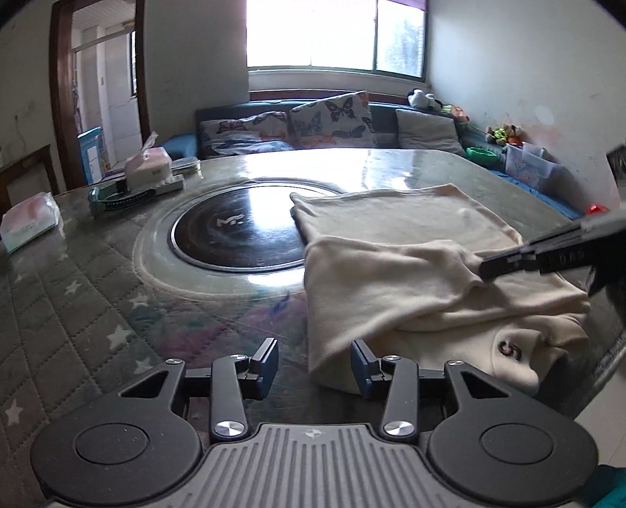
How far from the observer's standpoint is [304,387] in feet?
0.557

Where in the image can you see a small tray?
[117, 195]

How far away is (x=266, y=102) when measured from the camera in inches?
73.38

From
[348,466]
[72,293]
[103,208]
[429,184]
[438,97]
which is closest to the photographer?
[348,466]

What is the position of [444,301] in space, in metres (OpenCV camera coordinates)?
(0.103, 0.020, 0.212)

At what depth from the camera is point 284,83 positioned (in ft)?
7.616

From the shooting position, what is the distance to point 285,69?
2.256 metres

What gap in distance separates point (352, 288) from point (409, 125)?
2349mm

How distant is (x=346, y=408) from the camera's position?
158 millimetres

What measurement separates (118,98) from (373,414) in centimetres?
483.8

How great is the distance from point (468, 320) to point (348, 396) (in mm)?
112

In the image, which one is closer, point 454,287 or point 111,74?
point 454,287

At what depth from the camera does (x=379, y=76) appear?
2.485m

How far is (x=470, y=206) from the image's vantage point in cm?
39.9

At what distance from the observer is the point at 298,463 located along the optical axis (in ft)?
0.157

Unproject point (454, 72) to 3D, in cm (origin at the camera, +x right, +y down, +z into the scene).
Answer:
(146.4, -211.1, 220.3)

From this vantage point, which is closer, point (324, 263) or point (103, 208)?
point (324, 263)

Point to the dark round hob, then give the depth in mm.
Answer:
[238,235], 327 mm

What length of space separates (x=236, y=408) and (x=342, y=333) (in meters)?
0.110
